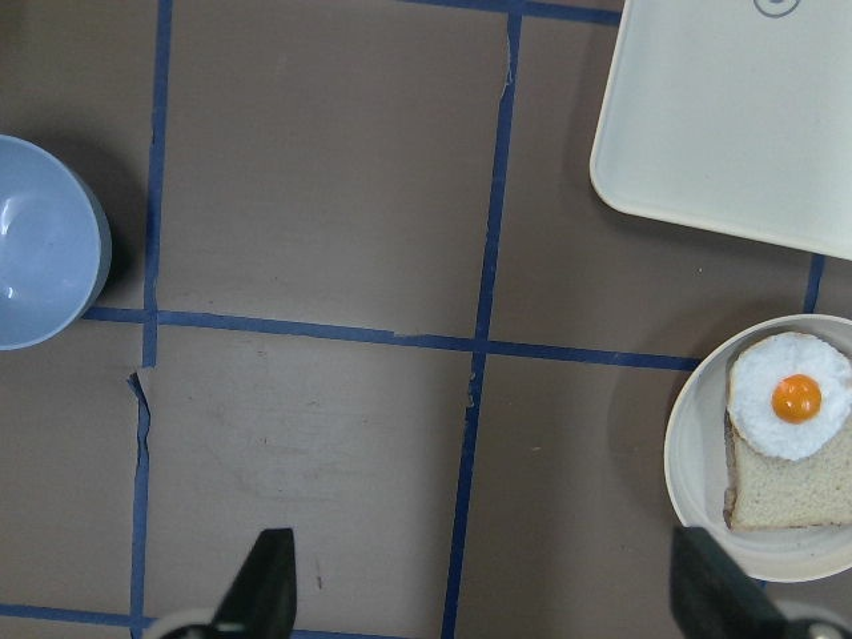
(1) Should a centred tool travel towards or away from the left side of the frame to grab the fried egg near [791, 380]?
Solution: away from
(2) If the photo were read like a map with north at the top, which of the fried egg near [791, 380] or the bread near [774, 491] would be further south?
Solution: the bread
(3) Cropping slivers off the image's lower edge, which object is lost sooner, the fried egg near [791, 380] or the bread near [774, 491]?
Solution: the bread
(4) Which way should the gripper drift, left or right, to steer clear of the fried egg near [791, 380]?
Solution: left
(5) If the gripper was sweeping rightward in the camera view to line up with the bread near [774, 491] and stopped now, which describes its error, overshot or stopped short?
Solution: stopped short
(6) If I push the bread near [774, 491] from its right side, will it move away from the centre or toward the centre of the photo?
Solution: toward the centre
